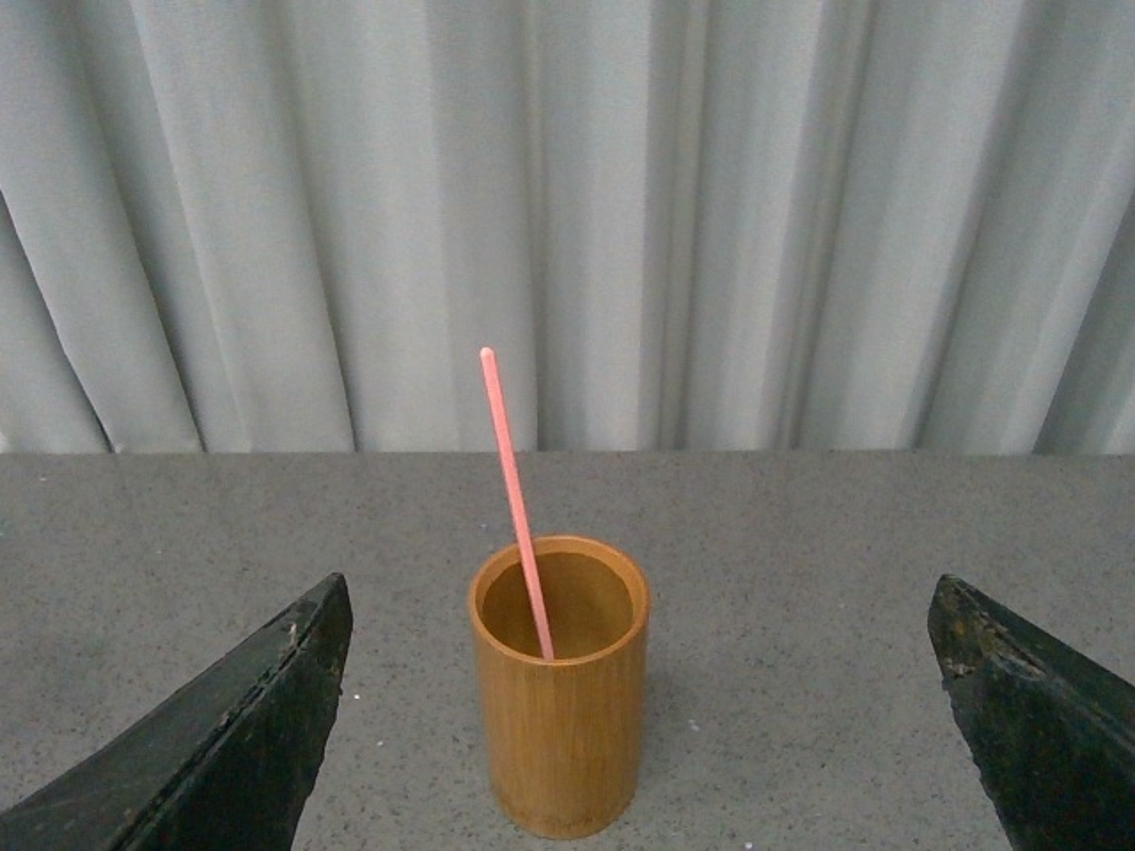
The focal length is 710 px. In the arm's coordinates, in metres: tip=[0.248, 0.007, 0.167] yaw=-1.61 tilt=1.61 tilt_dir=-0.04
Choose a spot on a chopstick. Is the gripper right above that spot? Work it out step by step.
Chopstick: at (516, 506)
Where the gripper would land: below the picture
Offset right in the picture ≈ -0.036 m
Offset up in the picture ≈ 0.202 m
Picture right, in the arm's axes = (cos(yaw), sin(yaw)) = (cos(-1.61), sin(-1.61)) = (-0.039, -0.999)
Picture up, in the arm's axes = (-sin(yaw), cos(yaw)) = (0.999, -0.039)
Move = offset right · picture right + offset up · picture up = -0.036 · (-0.039, -0.999) + 0.202 · (0.999, -0.039) = (0.203, 0.028) m
Goal = tip + move = (0.248, 0.007) + (0.203, 0.028) = (0.451, 0.035) m
Distance to move = √(0.203² + 0.028²) = 0.205 m
Lined up (within 0.02 m)? 0.205 ≥ 0.02, so no
